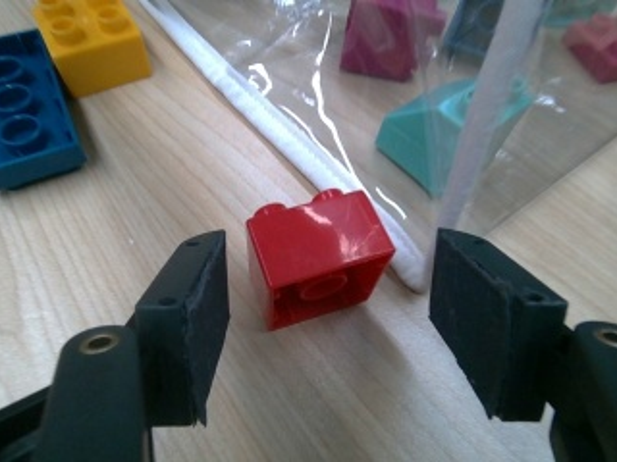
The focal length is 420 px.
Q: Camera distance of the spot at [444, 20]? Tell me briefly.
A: Around 16.2 cm.
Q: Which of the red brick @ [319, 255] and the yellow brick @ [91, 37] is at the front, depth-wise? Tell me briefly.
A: The red brick is the nearer one.
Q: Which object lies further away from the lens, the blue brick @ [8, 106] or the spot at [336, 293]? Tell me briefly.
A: The blue brick @ [8, 106], by depth.
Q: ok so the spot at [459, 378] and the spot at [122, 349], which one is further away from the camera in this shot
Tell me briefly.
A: The spot at [459, 378] sits farther back.
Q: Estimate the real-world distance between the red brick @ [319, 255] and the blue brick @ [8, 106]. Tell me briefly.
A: Around 12.4 cm.
